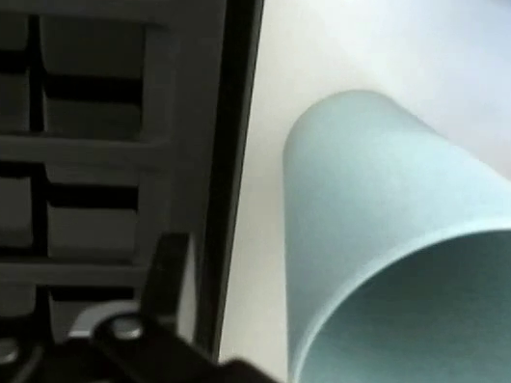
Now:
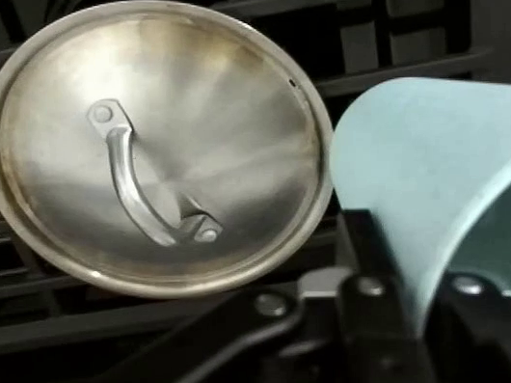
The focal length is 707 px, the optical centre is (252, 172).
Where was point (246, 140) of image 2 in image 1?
out of view
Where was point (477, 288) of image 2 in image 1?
on the gripper
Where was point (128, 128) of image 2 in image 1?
out of view
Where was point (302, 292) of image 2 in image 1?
on the gripper
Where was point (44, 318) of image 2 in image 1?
out of view
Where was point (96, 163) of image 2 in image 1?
out of view
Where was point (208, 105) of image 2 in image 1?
out of view
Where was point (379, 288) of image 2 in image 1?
on the gripper
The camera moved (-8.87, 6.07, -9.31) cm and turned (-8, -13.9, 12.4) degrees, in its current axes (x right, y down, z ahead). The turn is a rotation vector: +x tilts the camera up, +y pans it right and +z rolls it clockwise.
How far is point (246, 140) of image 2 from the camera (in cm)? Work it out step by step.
In image 1: out of view, so can't triangulate
Estimated depth ≈ 38.6 cm
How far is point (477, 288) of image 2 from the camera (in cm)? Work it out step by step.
In image 1: it moves with the camera, so can't triangulate
Estimated depth ≈ 12.7 cm
